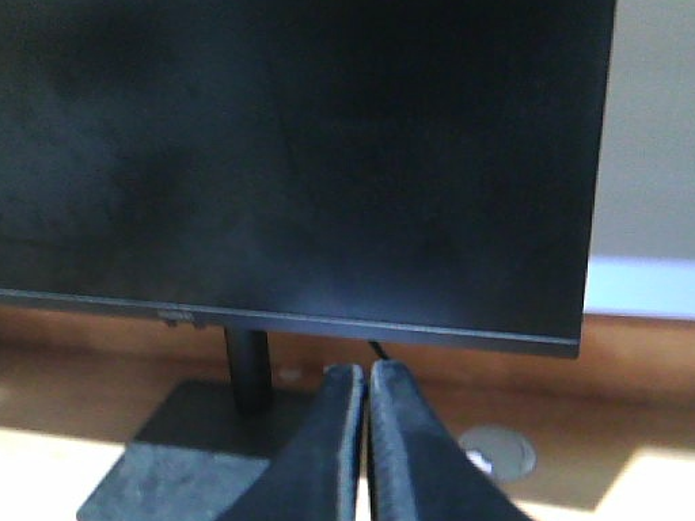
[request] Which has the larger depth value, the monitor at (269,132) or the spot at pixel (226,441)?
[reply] the spot at pixel (226,441)
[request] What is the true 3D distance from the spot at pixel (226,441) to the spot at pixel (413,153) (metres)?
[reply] 0.319 m
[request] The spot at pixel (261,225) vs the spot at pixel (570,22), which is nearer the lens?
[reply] the spot at pixel (570,22)
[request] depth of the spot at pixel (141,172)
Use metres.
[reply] 0.461 m
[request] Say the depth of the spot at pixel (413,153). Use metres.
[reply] 0.408 m
